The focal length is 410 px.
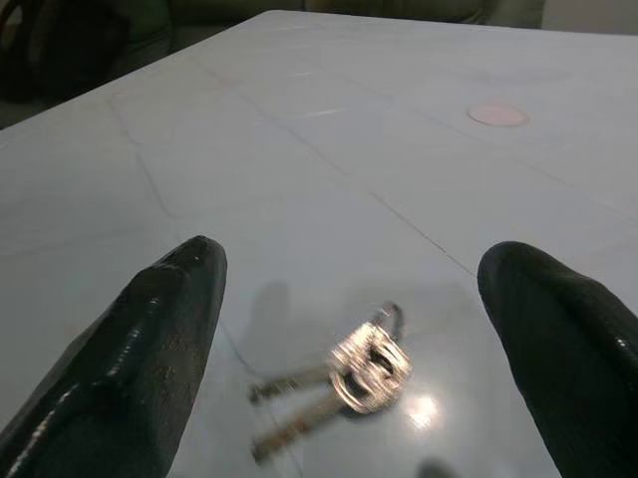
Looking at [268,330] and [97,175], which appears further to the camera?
[97,175]

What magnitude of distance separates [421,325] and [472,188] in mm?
116

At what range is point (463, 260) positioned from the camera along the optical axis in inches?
7.52

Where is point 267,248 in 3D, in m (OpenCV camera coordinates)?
(-0.025, 0.007, 0.201)

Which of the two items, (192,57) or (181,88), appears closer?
(181,88)

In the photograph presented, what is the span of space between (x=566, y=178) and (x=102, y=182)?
0.289m

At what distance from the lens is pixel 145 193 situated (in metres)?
0.243

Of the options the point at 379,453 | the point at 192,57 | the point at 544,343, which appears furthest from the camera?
the point at 192,57

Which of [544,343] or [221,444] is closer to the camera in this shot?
[544,343]

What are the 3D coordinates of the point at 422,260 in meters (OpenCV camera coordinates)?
(0.049, 0.013, 0.192)

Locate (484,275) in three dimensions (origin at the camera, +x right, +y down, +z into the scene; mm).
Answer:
(41, 10, 99)

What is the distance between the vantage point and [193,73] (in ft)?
1.445

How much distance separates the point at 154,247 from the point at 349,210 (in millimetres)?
104

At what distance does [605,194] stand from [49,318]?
0.291m

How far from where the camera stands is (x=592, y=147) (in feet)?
0.925

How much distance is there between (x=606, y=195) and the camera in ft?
0.767

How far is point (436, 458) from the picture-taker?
0.121 metres

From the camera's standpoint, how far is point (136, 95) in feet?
1.271

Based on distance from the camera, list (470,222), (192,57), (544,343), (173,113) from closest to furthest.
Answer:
1. (544,343)
2. (470,222)
3. (173,113)
4. (192,57)

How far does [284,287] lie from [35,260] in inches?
4.88

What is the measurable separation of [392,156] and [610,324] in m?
0.223

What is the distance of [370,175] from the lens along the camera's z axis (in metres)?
0.256

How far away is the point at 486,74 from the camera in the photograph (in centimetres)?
42.3
